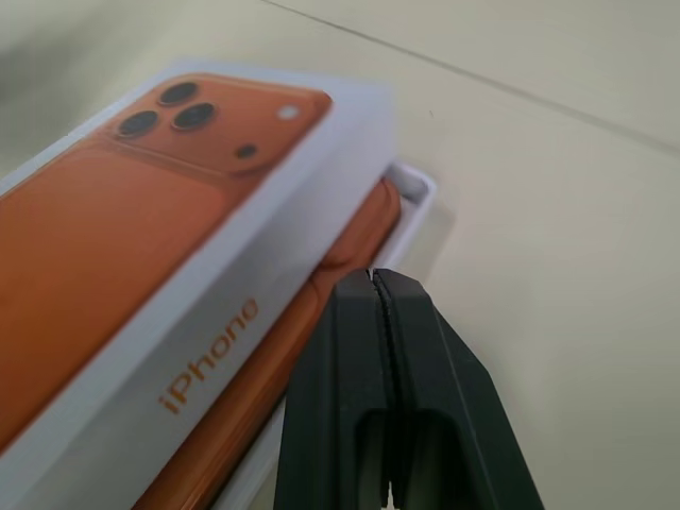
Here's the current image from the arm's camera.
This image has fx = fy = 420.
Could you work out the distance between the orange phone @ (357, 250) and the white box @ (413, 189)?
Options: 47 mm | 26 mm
47 mm
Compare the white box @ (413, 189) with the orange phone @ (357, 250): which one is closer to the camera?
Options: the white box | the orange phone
the orange phone
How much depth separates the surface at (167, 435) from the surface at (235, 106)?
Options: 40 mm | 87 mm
40 mm
